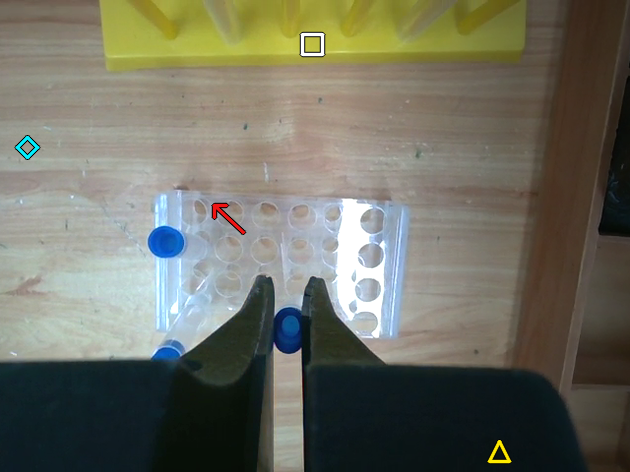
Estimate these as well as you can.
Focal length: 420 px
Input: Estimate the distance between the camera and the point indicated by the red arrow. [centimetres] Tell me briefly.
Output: Around 24.6 centimeters.
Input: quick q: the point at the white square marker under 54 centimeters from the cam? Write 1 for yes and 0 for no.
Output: 1
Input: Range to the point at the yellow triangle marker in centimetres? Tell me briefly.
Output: Roughly 3.0 centimeters from the viewpoint.
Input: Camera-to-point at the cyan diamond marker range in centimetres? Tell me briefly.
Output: Around 23.8 centimeters.
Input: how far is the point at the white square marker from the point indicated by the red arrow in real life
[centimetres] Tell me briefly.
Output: Somewhere around 10.4 centimeters.
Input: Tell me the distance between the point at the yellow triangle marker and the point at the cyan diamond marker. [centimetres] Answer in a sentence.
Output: That's roughly 28.2 centimeters.
